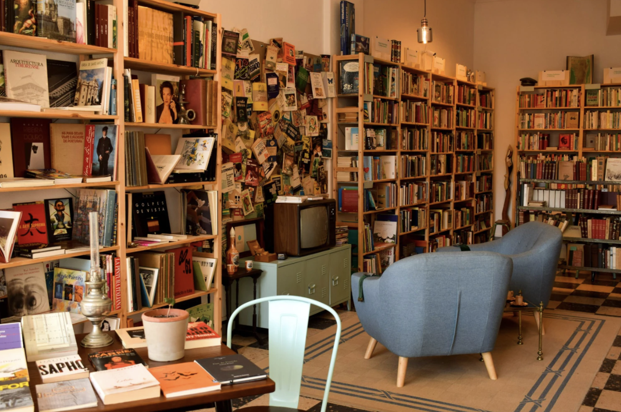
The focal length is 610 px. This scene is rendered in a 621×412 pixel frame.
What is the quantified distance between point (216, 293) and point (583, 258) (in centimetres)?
486

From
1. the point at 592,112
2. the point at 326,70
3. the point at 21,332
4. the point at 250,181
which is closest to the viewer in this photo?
the point at 21,332

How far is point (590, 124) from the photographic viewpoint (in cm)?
857

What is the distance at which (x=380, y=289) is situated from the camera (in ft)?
12.7

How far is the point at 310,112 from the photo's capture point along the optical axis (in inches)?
225

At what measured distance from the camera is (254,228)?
5082 millimetres

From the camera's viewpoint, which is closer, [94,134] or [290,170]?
[94,134]

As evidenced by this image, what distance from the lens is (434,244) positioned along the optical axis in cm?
748

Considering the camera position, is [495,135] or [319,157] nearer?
[319,157]

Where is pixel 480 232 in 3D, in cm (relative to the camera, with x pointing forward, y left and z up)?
(942, -262, -41)

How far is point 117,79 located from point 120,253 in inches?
38.1

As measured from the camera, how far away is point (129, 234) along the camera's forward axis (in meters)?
3.54

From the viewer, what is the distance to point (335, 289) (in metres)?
5.41

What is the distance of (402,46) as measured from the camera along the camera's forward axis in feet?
24.2

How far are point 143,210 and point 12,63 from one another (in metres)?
1.21

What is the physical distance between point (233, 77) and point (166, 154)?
3.00 ft

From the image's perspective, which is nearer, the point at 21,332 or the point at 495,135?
the point at 21,332

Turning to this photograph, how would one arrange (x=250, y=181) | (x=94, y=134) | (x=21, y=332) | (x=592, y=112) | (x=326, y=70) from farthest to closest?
(x=592, y=112) → (x=326, y=70) → (x=250, y=181) → (x=94, y=134) → (x=21, y=332)

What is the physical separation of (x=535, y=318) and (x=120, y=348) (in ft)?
12.7

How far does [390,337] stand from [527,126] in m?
6.24

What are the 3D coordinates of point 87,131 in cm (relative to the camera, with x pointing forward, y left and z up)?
(346, 126, 42)

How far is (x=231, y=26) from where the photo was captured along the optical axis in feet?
15.2

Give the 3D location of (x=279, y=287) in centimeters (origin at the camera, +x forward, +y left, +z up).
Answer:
(468, 24, -62)
